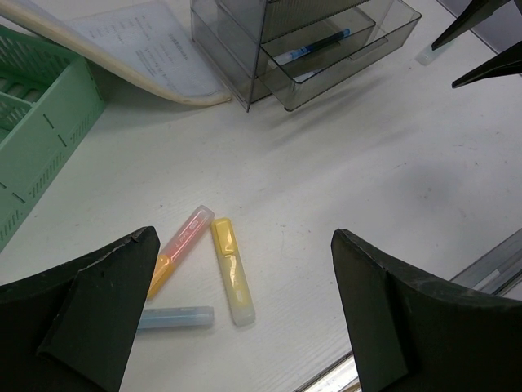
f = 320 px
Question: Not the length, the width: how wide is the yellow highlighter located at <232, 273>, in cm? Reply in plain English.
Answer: The width of the yellow highlighter located at <232, 273> is 2.3 centimetres.

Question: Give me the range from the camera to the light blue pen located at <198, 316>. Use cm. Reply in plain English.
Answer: Seen from the camera, the light blue pen located at <198, 316> lies at a depth of 32.3 centimetres.

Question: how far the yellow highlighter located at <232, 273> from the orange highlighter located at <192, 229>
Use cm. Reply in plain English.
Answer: The direct distance between the yellow highlighter located at <232, 273> and the orange highlighter located at <192, 229> works out to 6.7 centimetres.

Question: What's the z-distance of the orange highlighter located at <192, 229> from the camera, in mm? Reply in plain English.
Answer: The distance from the camera to the orange highlighter located at <192, 229> is 364 millimetres.

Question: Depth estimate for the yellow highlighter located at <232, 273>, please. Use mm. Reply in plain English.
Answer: The depth of the yellow highlighter located at <232, 273> is 348 millimetres.

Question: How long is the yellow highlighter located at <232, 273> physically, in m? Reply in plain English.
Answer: In real life, the yellow highlighter located at <232, 273> is about 0.118 metres long.

